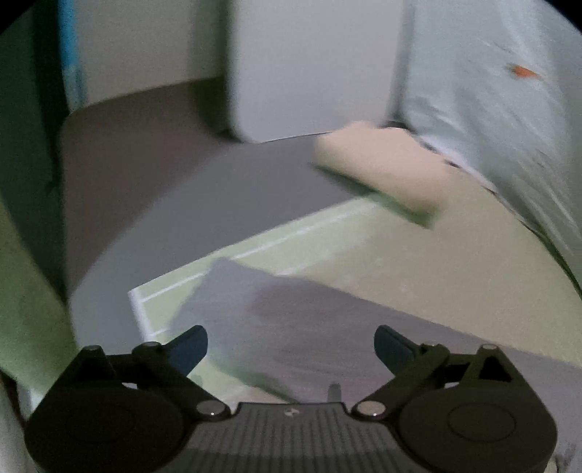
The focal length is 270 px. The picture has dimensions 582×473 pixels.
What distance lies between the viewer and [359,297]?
266mm

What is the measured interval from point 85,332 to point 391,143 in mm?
475

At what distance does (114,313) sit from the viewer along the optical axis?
221 millimetres

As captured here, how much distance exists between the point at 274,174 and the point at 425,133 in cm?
44.0

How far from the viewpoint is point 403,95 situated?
1.686 feet

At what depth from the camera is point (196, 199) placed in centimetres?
32.3

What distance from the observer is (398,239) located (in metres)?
0.326

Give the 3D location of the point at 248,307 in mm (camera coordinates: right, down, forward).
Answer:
(-40, 35, 241)

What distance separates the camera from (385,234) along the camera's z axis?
0.327 metres

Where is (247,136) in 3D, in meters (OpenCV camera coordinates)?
(-0.075, -0.219, 0.411)

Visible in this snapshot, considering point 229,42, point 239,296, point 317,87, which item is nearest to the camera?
point 239,296

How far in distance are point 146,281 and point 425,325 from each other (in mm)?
289

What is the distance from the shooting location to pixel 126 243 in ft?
0.885

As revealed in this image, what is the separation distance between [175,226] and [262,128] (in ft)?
0.776

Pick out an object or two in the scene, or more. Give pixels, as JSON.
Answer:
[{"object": "white wall", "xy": [153, 44]}]

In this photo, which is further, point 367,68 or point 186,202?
point 367,68

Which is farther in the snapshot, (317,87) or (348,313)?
(317,87)

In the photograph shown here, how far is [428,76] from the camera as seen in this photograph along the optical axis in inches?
17.55
